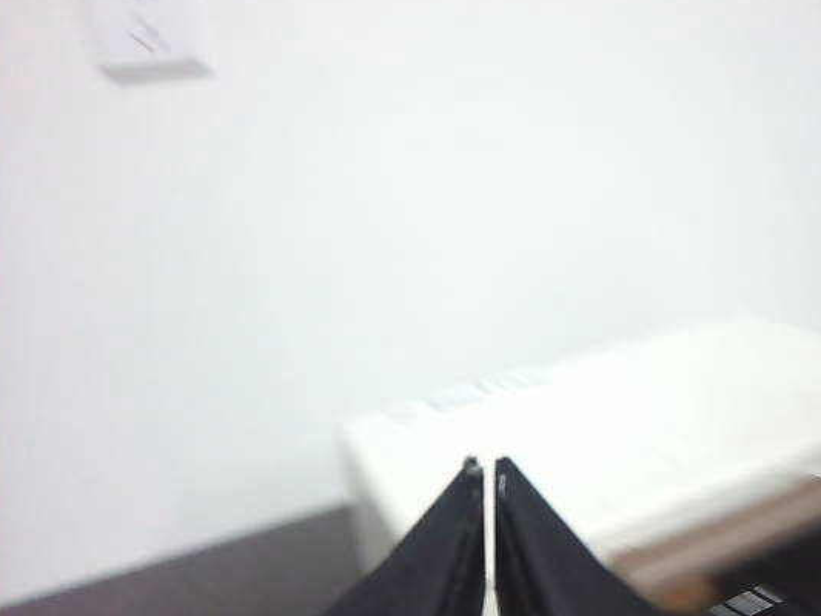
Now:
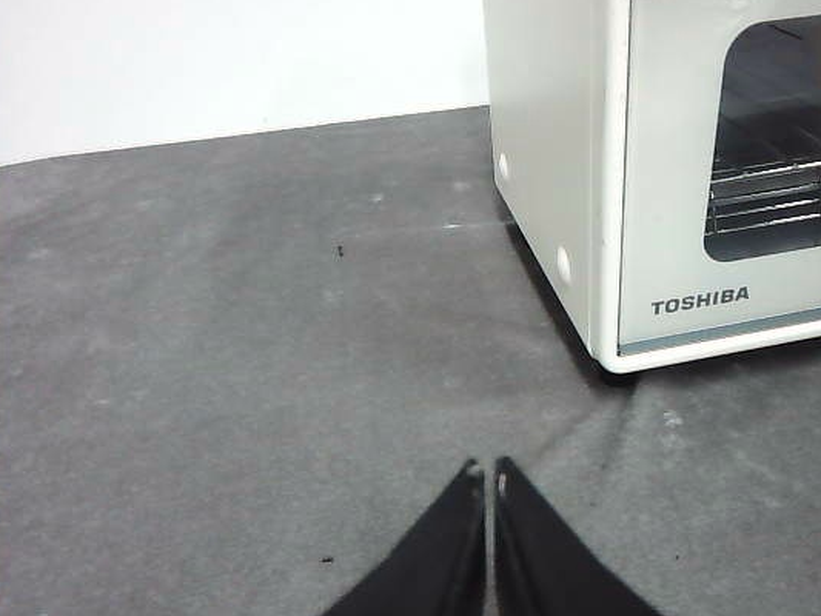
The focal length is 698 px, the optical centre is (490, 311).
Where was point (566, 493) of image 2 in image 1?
out of view
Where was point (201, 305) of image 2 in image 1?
out of view
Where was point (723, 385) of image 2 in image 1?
out of view
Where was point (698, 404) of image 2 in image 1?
out of view
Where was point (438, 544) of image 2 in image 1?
on the gripper
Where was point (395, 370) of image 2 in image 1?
out of view
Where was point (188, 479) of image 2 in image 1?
out of view
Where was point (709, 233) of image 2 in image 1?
out of view
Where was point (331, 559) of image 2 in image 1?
out of view
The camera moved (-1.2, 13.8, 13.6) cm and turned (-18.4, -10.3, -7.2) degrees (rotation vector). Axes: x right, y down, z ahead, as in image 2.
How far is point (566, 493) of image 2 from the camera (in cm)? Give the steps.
Same point in image 1: out of view, so can't triangulate
Estimated depth: about 27.0 cm
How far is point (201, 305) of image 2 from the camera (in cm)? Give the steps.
Same point in image 1: out of view, so can't triangulate
Estimated depth: about 40.7 cm
